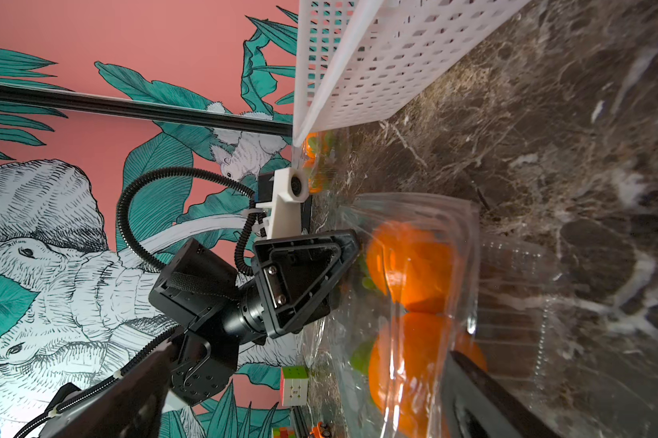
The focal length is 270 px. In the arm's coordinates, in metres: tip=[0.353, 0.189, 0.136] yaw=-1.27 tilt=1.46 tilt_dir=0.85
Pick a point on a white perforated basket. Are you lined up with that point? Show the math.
White perforated basket: pixel (390, 22)
Going straight down, the gripper lands at: (588, 371)
Offset right in the image ≈ 0.048 m (measured in the arm's xy plane; from this camera angle, the point appears left of the landing spot)
Offset up in the image ≈ 0.137 m
Image right, in the arm's axes = (cos(yaw), sin(yaw)) = (cos(-1.27), sin(-1.27)) = (0.296, -0.955)
Image up, in the arm's axes = (-sin(yaw), cos(yaw)) = (0.955, 0.296)
Move = offset right × image right + offset up × image up = 0.048 × (0.296, -0.955) + 0.137 × (0.955, 0.296) = (0.145, -0.005) m
Goal = tip + move = (0.353, 0.189) + (0.145, -0.005) = (0.498, 0.184) m
Distance to move = √(0.145² + (-0.005)²) = 0.145 m
Lined up (within 0.02 m)? 0.145 ≥ 0.02, so no
